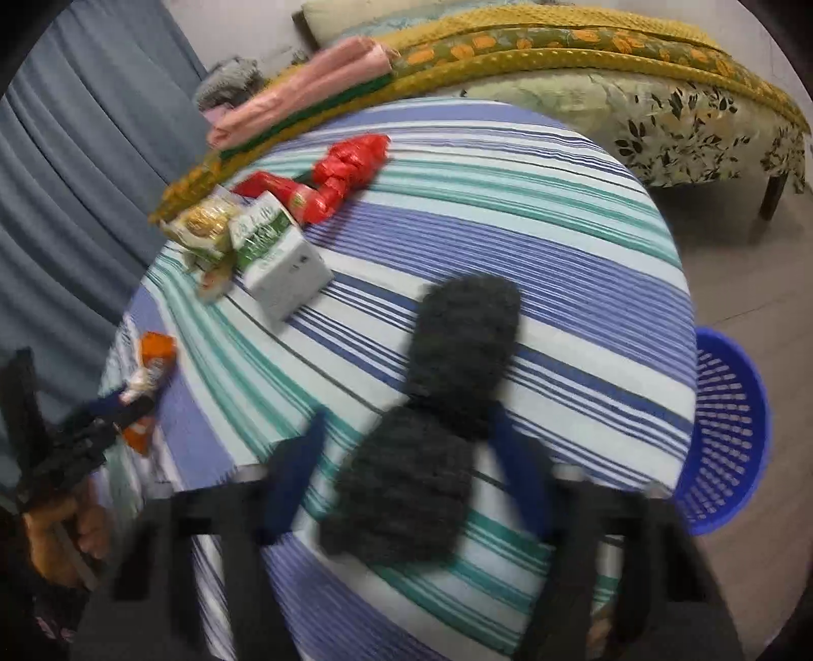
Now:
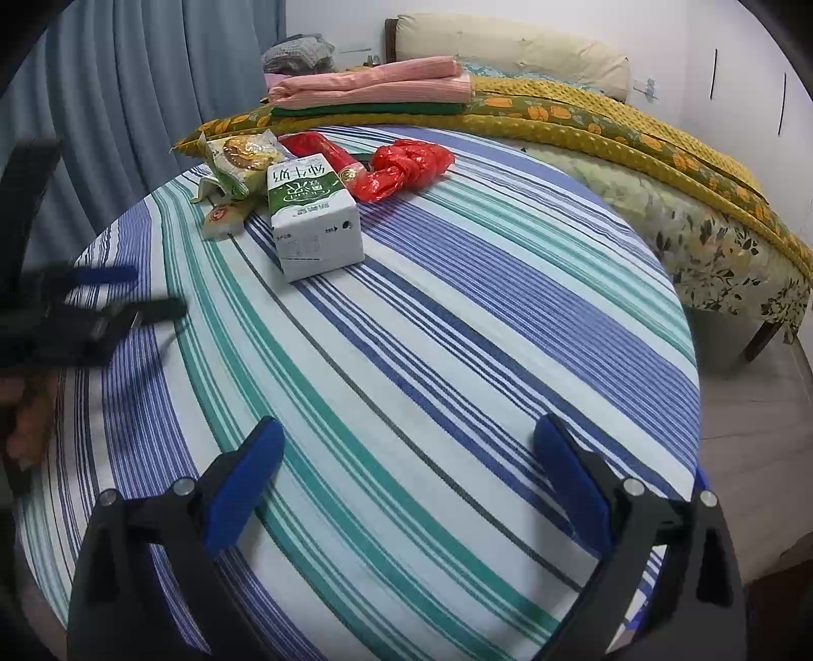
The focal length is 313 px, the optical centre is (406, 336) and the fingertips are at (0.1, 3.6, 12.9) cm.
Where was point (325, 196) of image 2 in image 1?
[278, 240]
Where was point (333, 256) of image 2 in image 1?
[306, 287]
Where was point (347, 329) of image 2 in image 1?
[335, 346]
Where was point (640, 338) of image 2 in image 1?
[608, 259]
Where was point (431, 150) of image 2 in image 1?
[363, 143]
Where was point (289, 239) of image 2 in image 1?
[264, 291]
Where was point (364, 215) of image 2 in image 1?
[325, 232]
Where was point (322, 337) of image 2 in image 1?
[318, 359]
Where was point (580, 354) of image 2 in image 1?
[542, 298]
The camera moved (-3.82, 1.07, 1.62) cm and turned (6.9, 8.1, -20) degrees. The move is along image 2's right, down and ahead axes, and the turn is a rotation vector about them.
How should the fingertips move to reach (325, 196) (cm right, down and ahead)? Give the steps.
Same point in image 1: (278, 240)
Lens distortion: small
With the camera's turn undone = (278, 240) rotated by (-6.9, -8.1, 20) degrees = (266, 229)
Shift in x = 266 - 325 = -59 px
Pixels from centre = 266 - 406 = -140 px
Depth = (focal length * move right - pixels from centre * move ahead) / shift = (313 * (-3.82) - (-140) * 1.62) / (-59) = (-1195.66 - (-226.8)) / (-59) = -968.86 / (-59) = 16.4 cm
Right of the camera ~ -4.7 cm
Down from the camera ~ -8.1 cm
Offset = (right, down, depth) - fingertips = (-4.7, -8.1, 16.4) - (0.1, 3.6, 12.9) = (-4.8, -11.7, 3.5) cm
Between the fingers? no
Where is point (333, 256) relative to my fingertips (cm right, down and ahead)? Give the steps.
Same point in image 1: (306, 287)
Lens distortion: small
With the camera's turn undone = (306, 287) rotated by (-6.9, -8.1, 20) degrees = (275, 283)
Shift in x = 275 - 333 = -58 px
Pixels from centre = 275 - 406 = -131 px
Depth = (focal length * move right - pixels from centre * move ahead) / shift = (313 * (-3.82) - (-131) * 1.62) / (-58) = (-1195.66 - (-212.22)) / (-58) = -983.44 / (-58) = 17.0 cm
Right of the camera ~ -4.1 cm
Down from the camera ~ -4.5 cm
Offset = (right, down, depth) - fingertips = (-4.1, -4.5, 17.0) - (0.1, 3.6, 12.9) = (-4.2, -8.1, 4.1) cm
Between the fingers? no
